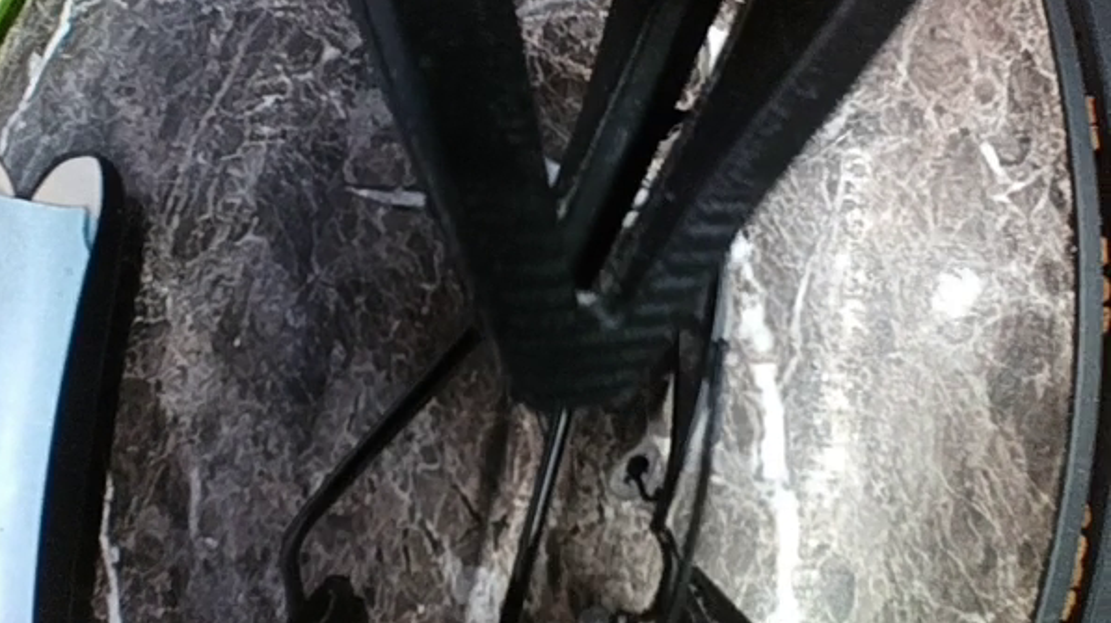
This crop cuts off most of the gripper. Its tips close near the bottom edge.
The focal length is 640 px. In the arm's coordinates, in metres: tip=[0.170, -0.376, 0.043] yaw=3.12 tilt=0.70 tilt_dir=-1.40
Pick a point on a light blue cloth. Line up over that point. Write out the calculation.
Light blue cloth: pixel (13, 257)
Going straight down, the gripper lands at: (539, 564)
Gap right in the picture ≈ -0.146 m
Gap up in the picture ≈ 0.071 m
Picture right, in the arm's axes = (cos(yaw), sin(yaw)) = (cos(3.12), sin(3.12)) = (-1.000, 0.022)
Picture up, in the arm's axes = (-sin(yaw), cos(yaw)) = (-0.022, -1.000)
Move = gap right × picture right + gap up × picture up = -0.146 × (-1.000, 0.022) + 0.071 × (-0.022, -1.000) = (0.144, -0.074) m
New position = tip + move = (0.170, -0.376) + (0.144, -0.074) = (0.314, -0.450) m
Length of the move = √(0.144² + (-0.074)²) = 0.162 m
Lined up before the move (within 0.02 m)? 0.162 ≥ 0.02, so no
